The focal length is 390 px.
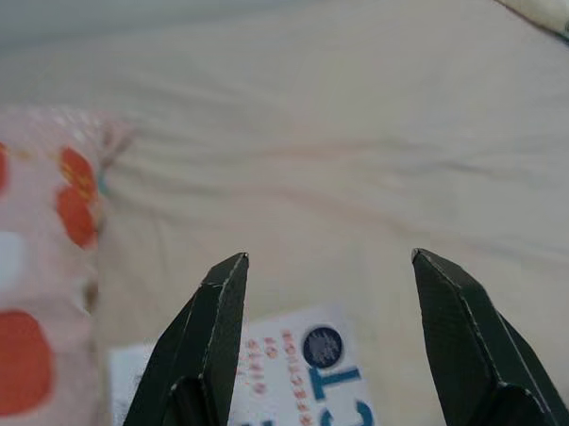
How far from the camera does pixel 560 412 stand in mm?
62

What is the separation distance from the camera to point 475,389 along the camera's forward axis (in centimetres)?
7.2

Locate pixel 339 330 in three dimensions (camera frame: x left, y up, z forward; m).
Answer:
(-0.044, -0.095, 0.312)

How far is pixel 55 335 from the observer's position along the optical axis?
10.49 inches

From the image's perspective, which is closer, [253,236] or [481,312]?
[481,312]

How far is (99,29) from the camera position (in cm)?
81.7

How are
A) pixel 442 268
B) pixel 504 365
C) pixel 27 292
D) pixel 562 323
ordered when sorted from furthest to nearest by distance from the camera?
pixel 562 323, pixel 27 292, pixel 442 268, pixel 504 365

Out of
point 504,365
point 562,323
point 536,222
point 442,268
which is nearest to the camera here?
point 504,365

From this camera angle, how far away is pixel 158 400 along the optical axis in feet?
0.21

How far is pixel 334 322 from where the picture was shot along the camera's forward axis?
0.32m

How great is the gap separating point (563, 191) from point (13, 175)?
56.7 centimetres

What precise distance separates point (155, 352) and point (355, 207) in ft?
1.27

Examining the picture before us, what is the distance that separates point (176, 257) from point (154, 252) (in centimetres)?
2.8

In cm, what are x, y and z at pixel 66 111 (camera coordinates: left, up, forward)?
(26.0, 12.1, 45.7)

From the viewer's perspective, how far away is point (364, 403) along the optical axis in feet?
0.95

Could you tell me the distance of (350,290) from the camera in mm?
374

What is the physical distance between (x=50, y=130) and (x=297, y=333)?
328mm

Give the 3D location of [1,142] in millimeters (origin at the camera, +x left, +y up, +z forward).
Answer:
(261, 65, 352)

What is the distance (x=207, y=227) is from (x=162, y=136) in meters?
0.19

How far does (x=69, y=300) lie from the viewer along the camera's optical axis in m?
0.29

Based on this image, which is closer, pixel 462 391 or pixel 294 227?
pixel 462 391

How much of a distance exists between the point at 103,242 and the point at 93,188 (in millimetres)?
63

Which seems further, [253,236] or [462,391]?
[253,236]
